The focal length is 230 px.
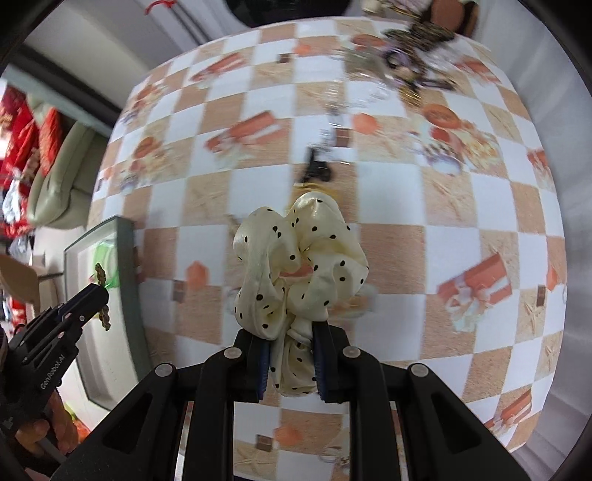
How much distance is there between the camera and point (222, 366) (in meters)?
0.067

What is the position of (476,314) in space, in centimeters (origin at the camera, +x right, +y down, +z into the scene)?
(18.7, 6.2, 16.6)

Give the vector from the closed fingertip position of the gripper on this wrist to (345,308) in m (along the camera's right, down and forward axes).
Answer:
(0.049, 0.014, 0.069)

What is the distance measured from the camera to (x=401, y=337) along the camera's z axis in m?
0.183

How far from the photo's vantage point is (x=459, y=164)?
183mm

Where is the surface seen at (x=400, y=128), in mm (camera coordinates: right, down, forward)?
(121, -136, 202)

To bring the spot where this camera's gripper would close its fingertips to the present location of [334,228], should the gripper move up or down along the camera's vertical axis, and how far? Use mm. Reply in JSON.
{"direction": "up", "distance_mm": 47}

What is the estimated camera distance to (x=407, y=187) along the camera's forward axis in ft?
0.642

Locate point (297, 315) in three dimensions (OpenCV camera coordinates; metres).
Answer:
(0.003, 0.028, 0.098)

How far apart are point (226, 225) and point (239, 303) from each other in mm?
157

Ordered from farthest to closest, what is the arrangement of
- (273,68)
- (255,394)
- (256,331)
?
(273,68)
(256,331)
(255,394)

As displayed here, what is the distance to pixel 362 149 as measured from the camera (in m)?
0.209

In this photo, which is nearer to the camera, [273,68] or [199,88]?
[273,68]

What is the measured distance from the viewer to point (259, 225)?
0.096 meters

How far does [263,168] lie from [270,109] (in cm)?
8.6

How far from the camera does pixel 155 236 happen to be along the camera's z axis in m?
0.257

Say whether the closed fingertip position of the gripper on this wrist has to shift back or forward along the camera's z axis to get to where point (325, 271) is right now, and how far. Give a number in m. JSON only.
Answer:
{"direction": "back", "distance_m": 0.036}

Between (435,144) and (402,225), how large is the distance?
0.107m

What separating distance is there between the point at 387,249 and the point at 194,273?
201 mm

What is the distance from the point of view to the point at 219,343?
0.726 ft

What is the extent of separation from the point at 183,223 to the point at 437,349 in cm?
30.6

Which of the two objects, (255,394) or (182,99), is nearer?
(255,394)

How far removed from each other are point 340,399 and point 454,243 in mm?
193

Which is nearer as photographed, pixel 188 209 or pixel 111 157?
pixel 188 209

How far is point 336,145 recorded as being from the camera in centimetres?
21.6

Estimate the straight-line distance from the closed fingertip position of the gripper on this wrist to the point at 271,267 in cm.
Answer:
4.5

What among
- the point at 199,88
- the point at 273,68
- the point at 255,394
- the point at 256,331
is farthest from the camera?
the point at 199,88
